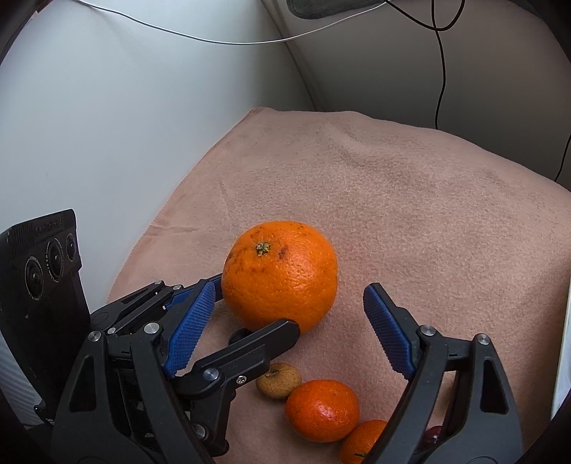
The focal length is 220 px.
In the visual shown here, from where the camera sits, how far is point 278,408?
10.7 centimetres

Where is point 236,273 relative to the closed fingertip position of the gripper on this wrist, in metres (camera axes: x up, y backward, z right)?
(0.010, 0.012, -0.029)

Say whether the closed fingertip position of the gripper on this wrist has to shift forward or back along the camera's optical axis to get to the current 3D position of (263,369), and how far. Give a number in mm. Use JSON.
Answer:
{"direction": "back", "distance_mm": 47}

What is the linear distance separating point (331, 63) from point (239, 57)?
15.6 cm

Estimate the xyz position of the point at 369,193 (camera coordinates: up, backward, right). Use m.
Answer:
(0.025, -0.164, 0.066)

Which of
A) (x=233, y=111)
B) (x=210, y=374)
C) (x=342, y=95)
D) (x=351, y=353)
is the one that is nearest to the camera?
(x=210, y=374)

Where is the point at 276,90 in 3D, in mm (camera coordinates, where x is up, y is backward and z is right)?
(244, -344, -18)

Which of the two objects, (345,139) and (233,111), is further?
(233,111)

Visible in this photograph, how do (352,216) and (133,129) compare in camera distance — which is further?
(133,129)

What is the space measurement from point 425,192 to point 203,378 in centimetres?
18.0

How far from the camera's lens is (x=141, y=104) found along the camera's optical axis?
19.6cm

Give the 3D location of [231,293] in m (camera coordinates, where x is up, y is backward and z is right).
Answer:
(-0.038, -0.116, -0.031)

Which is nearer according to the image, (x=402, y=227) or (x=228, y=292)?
(x=228, y=292)

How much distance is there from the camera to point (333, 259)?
0.12 meters

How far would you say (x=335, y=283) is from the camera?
0.12 meters

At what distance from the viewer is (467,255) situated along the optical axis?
108mm

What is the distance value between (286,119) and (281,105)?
0.13 metres

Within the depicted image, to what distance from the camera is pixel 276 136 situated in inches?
10.06

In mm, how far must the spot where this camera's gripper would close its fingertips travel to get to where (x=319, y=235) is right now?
36

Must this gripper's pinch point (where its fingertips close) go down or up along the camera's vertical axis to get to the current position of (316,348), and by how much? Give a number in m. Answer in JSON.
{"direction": "down", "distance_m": 0.043}

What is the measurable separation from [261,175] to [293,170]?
36mm

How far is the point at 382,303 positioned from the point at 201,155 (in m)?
0.30

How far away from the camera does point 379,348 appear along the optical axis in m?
0.11

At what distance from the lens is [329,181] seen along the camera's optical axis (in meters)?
0.19

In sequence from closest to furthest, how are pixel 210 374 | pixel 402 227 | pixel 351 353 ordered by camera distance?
pixel 210 374
pixel 351 353
pixel 402 227

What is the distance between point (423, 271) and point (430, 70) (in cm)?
27.9

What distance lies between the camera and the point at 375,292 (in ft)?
0.33
